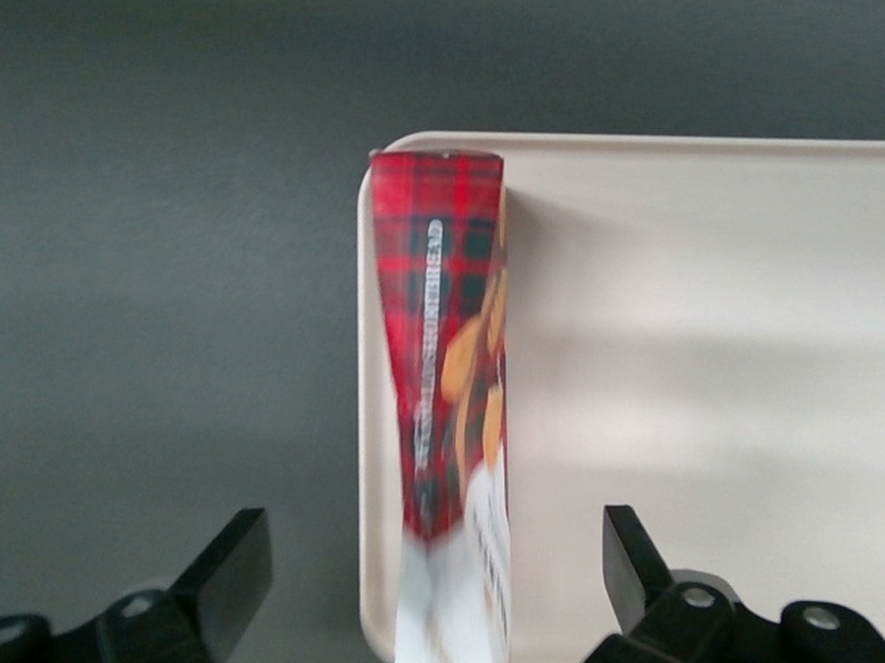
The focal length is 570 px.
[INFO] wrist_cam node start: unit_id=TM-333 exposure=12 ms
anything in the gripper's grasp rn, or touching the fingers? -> Nothing visible, jaws are open
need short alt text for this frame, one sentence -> A red tartan and white package lies along the left side of a pale tray on a dark grey surface, with two open black gripper fingers below.
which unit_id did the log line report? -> TM-333
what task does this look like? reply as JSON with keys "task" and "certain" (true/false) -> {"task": "picking up the tartan package from the tray or placing it there", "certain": false}
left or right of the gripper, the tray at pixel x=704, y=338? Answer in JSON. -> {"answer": "right"}
